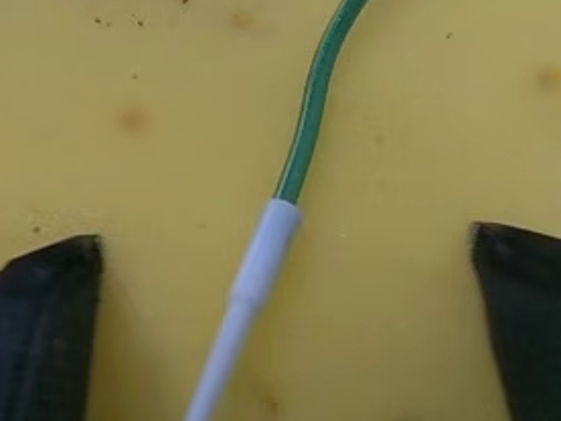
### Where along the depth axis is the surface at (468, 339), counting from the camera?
Approx. 102 mm.

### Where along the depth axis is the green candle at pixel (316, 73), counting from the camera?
Approx. 116 mm.

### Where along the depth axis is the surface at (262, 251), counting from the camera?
Approx. 103 mm.

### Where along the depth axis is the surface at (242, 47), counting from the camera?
Approx. 122 mm.

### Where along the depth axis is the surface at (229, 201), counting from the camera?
Approx. 112 mm.

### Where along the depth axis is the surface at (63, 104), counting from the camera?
Approx. 121 mm.

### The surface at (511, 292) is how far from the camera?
Approx. 96 mm.

